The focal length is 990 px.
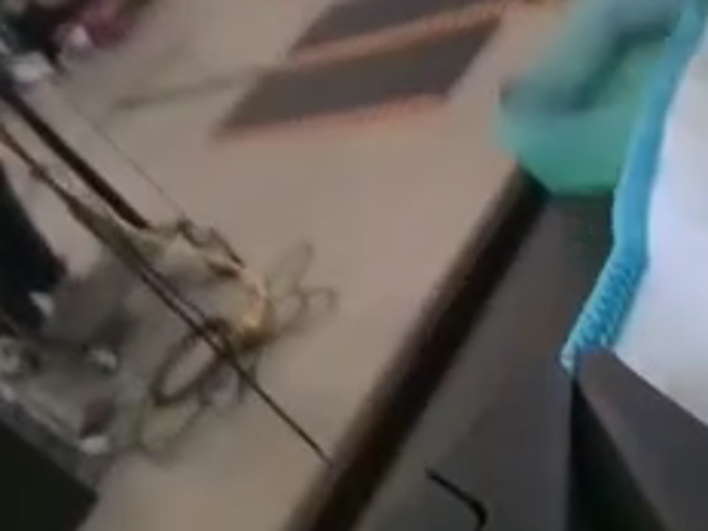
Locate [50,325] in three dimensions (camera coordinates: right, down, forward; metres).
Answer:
(-0.998, 0.195, 3.463)

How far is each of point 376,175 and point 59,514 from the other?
1.31 meters

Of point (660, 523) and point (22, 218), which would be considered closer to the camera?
point (660, 523)

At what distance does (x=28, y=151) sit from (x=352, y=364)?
1.43 metres

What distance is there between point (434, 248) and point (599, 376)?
8.234ft

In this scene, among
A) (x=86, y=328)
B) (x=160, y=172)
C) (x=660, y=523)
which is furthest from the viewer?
(x=160, y=172)

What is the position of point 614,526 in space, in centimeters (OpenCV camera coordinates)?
(2.2, 2.2, 8.1)

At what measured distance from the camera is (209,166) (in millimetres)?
4011

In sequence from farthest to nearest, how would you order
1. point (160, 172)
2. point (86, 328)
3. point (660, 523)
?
point (160, 172) → point (86, 328) → point (660, 523)

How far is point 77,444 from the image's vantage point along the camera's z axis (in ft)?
9.17

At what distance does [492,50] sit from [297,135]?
835 mm

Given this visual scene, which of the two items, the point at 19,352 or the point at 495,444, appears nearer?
the point at 495,444

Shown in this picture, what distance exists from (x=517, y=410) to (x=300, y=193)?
3.26 m

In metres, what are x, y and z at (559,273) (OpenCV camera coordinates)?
(0.138, 0.005, 0.647)

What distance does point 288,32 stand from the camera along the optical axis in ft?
15.47

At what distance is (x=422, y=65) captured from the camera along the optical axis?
3528 mm

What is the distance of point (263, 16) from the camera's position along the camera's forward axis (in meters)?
5.08

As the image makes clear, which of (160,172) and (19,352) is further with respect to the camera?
(160,172)

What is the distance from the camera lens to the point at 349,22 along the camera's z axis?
171.38 inches

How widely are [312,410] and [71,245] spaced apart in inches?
66.75

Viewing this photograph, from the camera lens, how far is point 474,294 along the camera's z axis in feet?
2.21

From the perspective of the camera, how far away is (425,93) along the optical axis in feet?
10.92

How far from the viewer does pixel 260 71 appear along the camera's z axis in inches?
179.50
